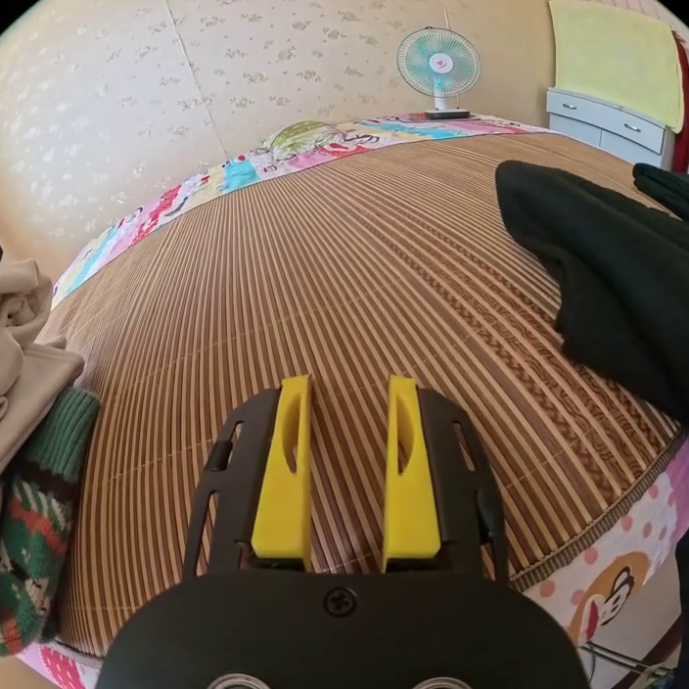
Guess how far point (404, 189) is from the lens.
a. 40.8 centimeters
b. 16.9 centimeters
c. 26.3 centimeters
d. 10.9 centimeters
a.
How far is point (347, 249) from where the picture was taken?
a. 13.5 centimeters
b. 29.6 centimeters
b.
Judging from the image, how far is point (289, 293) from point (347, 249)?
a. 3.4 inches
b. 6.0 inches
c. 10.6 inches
a.
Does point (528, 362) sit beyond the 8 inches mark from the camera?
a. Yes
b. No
b.
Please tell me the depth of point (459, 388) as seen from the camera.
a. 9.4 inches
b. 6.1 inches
b.
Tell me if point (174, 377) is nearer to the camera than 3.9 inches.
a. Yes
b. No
b.
